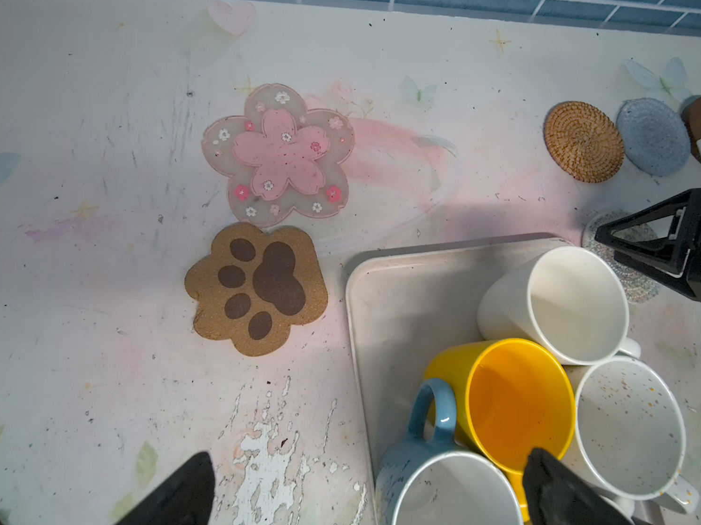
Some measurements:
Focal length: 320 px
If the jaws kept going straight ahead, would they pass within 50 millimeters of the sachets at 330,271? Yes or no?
No sachets in view, so I can't say.
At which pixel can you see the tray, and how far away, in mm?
392,315, 314 millimeters
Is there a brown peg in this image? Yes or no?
No
